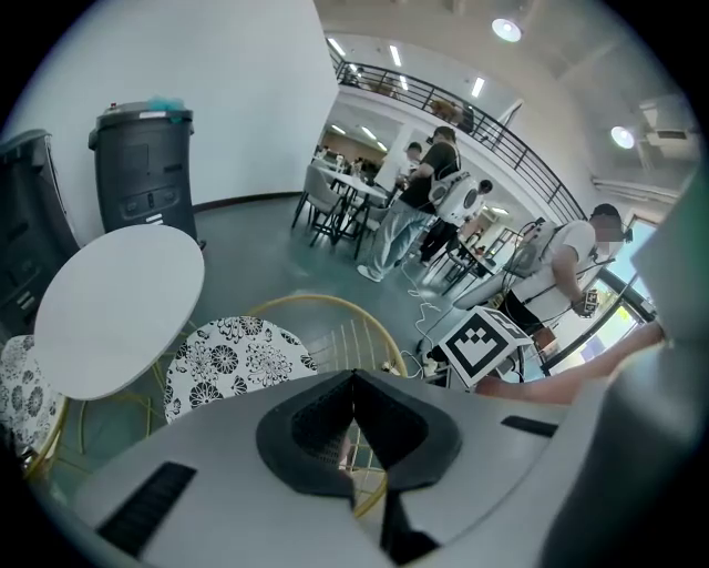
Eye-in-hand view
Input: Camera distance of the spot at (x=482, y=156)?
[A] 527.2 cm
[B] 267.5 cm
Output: B
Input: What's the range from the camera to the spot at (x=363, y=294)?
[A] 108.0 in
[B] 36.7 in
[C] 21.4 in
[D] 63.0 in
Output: D
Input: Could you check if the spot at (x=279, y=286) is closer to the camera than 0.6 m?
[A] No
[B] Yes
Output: A
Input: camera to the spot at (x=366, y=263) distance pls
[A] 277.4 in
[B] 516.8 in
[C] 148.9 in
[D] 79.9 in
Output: D
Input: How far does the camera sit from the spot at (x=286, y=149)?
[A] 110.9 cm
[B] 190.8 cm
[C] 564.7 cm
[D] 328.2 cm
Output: B
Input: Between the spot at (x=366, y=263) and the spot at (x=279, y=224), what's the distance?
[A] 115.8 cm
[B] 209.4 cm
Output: A
